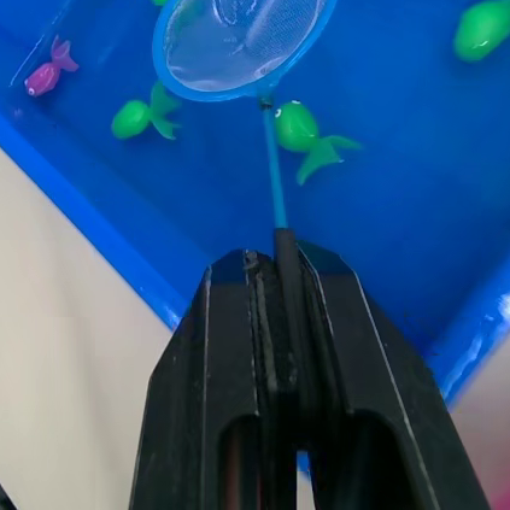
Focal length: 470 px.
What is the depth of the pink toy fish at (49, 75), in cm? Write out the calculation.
Actual size ≈ 3.2 cm
Endpoints: (36, 95), (69, 49)
Size in the image = sqrt((69 - 36)^2 + (95 - 49)^2) = 57 px
Depth = focal length * actual size / size in the image = 470 * 3.2 / 57 = 26.4 cm
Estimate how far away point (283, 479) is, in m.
0.062
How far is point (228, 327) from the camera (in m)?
0.064
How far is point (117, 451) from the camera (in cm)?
23.6
